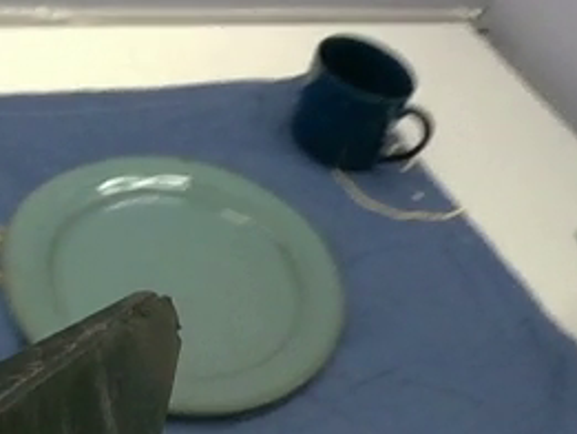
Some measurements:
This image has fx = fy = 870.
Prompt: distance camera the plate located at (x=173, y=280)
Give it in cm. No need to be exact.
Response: 59 cm

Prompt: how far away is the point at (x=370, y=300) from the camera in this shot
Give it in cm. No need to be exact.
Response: 64 cm

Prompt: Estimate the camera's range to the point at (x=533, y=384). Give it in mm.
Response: 624 mm

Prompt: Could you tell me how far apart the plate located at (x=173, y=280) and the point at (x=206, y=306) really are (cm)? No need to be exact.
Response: 3 cm

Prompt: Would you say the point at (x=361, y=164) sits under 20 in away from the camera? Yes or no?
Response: No

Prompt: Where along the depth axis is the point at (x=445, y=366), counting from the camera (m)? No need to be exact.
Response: 0.61 m

